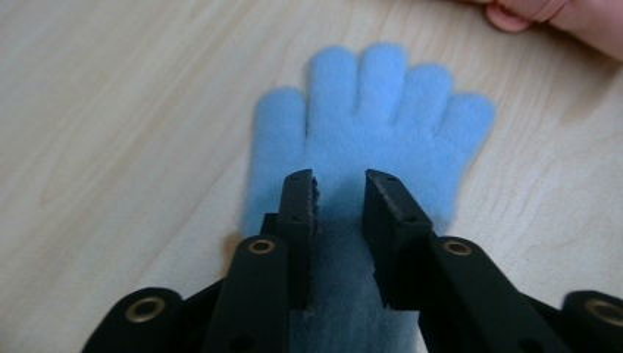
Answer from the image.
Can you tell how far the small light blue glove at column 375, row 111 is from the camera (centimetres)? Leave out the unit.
13.2
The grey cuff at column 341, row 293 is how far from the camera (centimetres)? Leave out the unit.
9.2
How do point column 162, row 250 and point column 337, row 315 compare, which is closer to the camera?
point column 337, row 315
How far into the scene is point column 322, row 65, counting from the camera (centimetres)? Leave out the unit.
14.1
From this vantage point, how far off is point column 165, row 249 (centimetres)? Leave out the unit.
12.0
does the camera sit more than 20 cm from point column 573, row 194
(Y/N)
N
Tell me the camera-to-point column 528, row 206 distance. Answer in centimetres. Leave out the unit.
12.3
